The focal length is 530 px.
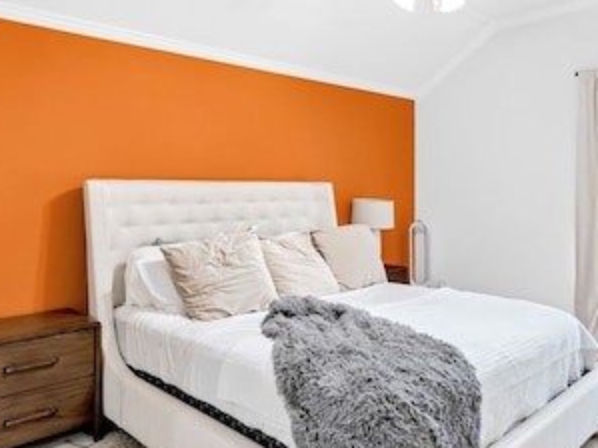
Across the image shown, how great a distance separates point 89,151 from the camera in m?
3.12

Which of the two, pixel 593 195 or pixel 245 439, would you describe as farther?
pixel 593 195

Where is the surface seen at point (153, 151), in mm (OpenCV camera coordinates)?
(-959, -489, 3423)

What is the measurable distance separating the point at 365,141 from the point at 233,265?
238 cm

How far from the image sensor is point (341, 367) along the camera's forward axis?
6.09 feet

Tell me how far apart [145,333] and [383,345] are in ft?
4.03

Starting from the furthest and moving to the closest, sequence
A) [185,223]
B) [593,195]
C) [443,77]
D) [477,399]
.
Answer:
1. [443,77]
2. [593,195]
3. [185,223]
4. [477,399]

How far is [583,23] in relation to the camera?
4136 millimetres

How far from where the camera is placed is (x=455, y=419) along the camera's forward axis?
1.79 meters

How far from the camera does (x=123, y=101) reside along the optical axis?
324cm

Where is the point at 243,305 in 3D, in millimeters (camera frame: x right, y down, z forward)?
(-299, 416, 2835)

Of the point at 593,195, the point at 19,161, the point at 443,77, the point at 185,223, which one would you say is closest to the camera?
the point at 19,161

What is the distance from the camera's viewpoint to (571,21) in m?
4.19

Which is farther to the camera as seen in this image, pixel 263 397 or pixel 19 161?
pixel 19 161

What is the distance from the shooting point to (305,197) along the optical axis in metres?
4.17

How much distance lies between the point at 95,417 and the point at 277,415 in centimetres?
137

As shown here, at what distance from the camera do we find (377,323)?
2.39 metres

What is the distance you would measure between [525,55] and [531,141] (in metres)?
0.74

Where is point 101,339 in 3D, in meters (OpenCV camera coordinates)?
(-1.05, 0.60, 2.83)

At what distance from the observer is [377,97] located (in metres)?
4.97

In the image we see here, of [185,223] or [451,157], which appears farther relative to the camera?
[451,157]

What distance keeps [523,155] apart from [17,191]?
3.89 m

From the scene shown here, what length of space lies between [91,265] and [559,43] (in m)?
3.94
